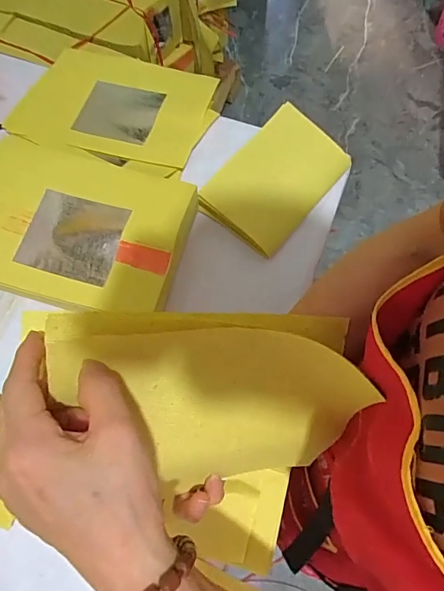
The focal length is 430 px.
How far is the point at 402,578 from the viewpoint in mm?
225

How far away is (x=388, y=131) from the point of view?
163.4 cm

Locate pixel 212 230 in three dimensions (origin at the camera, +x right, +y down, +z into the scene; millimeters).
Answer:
(-11, -78, 499)

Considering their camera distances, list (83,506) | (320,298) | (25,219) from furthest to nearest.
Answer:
(25,219) > (320,298) > (83,506)

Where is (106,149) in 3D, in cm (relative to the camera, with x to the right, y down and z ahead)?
(-14.4, -18.4, 52.5)

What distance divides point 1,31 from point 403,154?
4.472ft

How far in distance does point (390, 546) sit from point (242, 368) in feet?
0.419

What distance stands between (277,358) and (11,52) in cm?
106.9

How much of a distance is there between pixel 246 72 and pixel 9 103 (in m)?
1.282

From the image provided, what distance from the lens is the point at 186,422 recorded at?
292 mm

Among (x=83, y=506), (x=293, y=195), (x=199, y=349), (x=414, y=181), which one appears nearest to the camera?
(x=83, y=506)

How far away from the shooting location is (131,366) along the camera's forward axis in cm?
26.0

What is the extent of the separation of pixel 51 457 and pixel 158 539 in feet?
0.199

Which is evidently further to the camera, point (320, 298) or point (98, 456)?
point (320, 298)

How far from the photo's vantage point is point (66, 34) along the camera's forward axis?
97.9 centimetres

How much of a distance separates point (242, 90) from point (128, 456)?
1.682 metres

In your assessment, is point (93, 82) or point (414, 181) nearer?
point (93, 82)

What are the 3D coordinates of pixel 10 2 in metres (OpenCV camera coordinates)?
(-0.536, -0.744, 1.046)

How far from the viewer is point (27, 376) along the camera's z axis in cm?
22.0

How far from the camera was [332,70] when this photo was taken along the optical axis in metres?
1.703

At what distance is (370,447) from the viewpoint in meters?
0.280

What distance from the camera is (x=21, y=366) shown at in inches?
8.84
